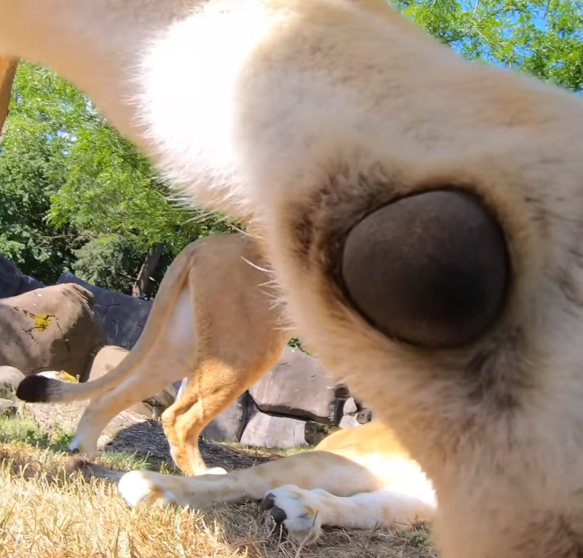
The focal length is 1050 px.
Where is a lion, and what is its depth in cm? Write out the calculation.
Position in the image: (186, 345)
Edge pixels: (76, 451), (266, 273)
Span in pixels = sqrt((266 - 76)**2 + (451 - 273)**2) = 260 px
Physical span ~ 102.0 cm
Depth = focal length * physical span / span in pixels = 1050 * 102.0 / 260 = 411.9 cm
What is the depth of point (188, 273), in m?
4.280
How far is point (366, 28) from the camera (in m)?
1.767
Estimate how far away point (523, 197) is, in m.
1.637
